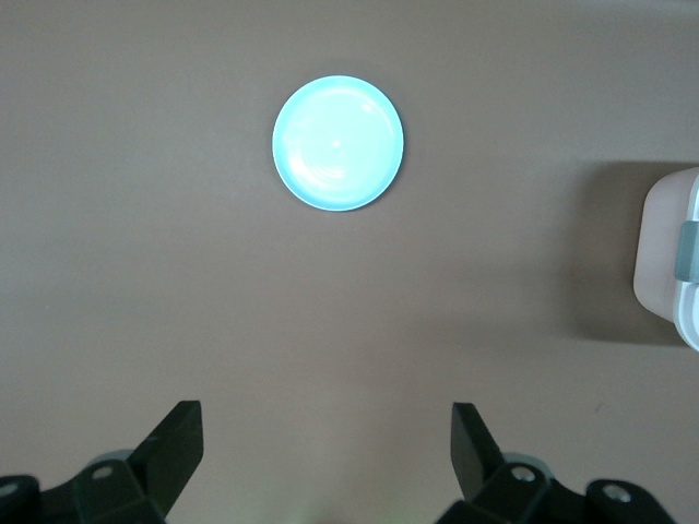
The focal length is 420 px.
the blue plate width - 19 cm
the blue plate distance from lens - 60 cm
